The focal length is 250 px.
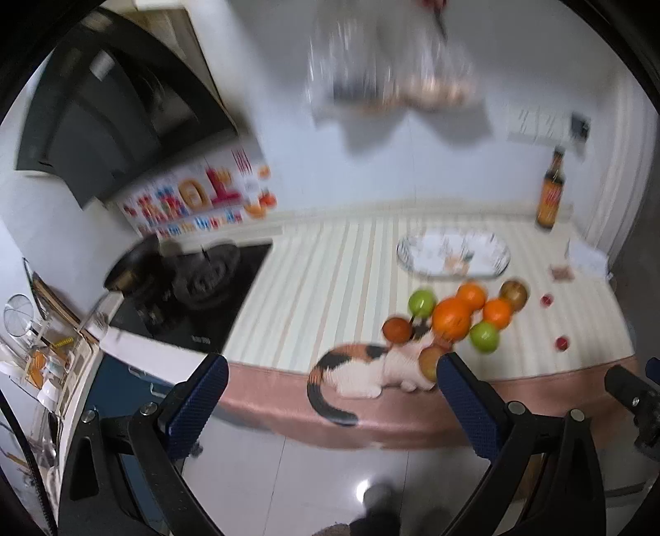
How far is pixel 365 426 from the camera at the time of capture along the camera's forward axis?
35.4 cm

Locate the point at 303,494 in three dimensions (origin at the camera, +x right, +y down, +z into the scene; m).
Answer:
(-0.125, 0.953, 0.820)

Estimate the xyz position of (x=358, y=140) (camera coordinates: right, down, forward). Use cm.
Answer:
(6.7, -34.5, 55.4)

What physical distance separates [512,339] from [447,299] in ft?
0.521

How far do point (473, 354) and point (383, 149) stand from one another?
1.655ft

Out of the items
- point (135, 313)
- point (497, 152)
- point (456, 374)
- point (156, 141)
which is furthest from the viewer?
point (135, 313)

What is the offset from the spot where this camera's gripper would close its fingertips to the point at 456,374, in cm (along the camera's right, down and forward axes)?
(5.3, 0.5, -3.8)

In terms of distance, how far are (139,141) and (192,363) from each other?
55.3cm

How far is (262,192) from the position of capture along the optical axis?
0.720m

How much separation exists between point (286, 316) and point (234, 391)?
200mm

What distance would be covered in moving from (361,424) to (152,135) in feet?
2.346

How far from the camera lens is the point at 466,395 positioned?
82 millimetres

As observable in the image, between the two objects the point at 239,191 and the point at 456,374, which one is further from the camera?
the point at 239,191

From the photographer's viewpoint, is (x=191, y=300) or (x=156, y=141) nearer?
(x=156, y=141)

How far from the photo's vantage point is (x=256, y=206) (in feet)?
2.506

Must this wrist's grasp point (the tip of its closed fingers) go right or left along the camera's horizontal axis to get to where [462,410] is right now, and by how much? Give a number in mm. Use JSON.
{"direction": "right", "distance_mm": 54}

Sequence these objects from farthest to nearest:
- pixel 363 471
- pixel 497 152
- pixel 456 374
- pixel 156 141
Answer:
pixel 363 471, pixel 497 152, pixel 156 141, pixel 456 374

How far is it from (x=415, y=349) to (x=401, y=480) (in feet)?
2.673

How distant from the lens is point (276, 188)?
0.704 m

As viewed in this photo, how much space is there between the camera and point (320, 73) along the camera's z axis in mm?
342

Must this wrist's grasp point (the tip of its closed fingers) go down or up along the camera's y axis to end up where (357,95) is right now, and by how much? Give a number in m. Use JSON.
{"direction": "up", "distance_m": 0.385}

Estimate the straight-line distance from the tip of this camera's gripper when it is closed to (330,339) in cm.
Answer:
36.1

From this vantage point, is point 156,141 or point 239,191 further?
point 239,191

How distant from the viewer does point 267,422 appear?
0.433 meters

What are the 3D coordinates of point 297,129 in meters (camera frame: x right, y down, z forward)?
(-0.085, -0.381, 0.553)

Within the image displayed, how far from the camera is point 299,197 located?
0.716 m

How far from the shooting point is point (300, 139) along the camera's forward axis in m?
0.573
